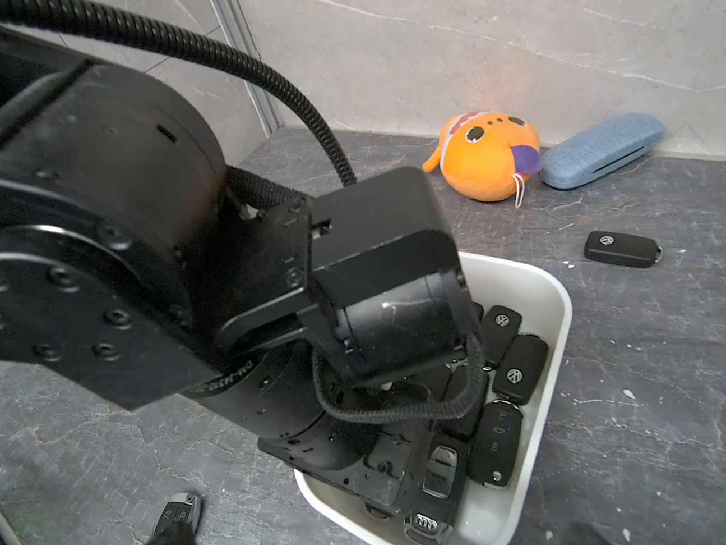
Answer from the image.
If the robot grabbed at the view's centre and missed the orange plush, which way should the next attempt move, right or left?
Right.
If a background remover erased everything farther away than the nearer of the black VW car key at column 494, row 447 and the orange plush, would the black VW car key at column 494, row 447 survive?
Yes.
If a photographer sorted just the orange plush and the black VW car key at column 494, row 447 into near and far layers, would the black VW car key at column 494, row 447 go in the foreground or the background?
The foreground.
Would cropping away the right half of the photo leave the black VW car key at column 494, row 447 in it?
No.
